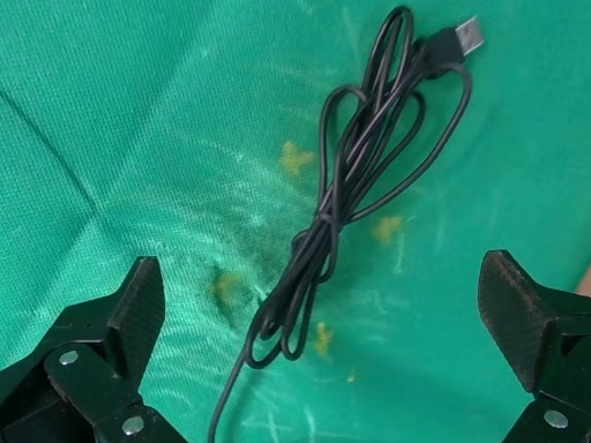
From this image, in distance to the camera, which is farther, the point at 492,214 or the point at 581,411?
the point at 492,214

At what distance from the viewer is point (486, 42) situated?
0.729 feet

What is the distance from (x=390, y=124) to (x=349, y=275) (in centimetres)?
6.9

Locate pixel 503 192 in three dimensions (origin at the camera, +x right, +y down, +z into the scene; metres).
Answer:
(0.101, -0.014, 0.245)

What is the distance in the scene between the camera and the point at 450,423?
0.272m

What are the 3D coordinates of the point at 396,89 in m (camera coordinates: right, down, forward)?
(0.040, -0.052, 0.202)

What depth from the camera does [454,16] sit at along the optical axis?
0.702 feet

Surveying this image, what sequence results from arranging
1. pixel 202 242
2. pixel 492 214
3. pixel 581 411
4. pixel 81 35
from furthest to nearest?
pixel 492 214, pixel 202 242, pixel 81 35, pixel 581 411

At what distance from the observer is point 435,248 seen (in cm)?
24.0

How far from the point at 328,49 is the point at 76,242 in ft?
0.394

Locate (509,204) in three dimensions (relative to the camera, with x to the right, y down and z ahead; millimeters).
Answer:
(105, -8, 249)

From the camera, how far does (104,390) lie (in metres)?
0.088

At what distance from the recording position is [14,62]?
16.3 cm

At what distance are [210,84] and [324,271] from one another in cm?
9.1

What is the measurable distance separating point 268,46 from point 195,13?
28mm

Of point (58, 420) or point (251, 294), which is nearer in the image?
point (58, 420)

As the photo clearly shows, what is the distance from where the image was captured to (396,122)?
0.201 m

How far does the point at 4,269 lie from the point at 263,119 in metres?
0.109

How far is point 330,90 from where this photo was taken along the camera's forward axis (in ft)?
0.662

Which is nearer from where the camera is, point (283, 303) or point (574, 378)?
point (574, 378)

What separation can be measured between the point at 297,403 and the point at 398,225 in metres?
0.096

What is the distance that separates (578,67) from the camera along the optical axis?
0.243 metres

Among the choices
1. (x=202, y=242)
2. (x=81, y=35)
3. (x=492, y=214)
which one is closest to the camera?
(x=81, y=35)
